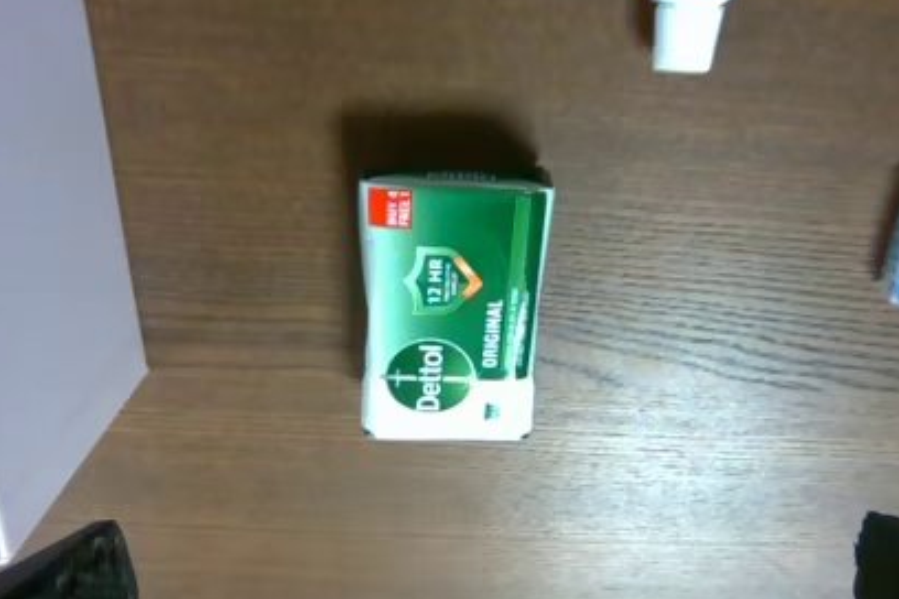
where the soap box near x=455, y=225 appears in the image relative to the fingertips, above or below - above
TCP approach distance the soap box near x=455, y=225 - 12.6 cm
